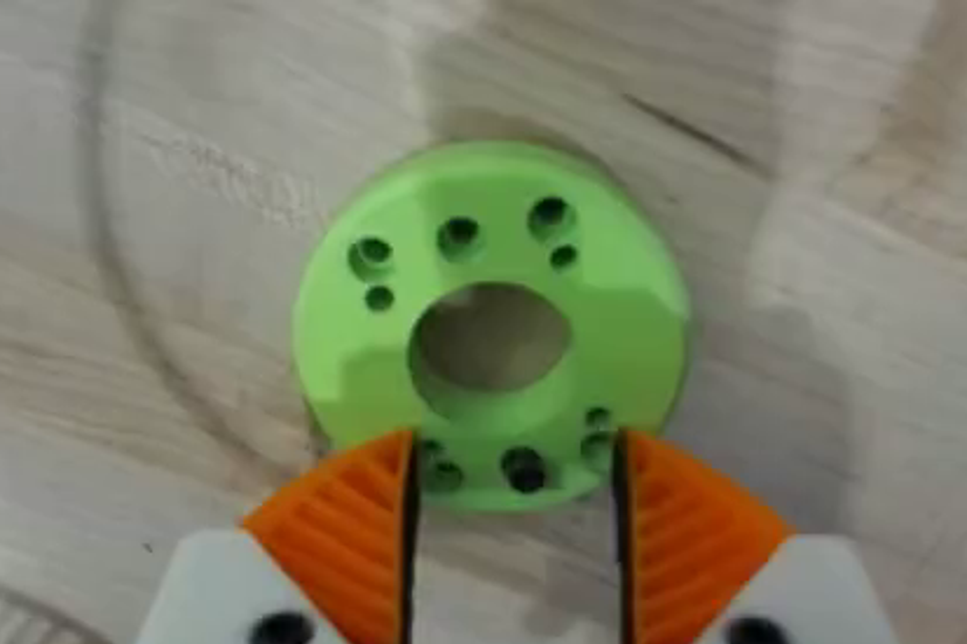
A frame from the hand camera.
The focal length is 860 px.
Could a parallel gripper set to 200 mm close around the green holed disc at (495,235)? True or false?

true

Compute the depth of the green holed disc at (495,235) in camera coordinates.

Somewhere near 7 in.

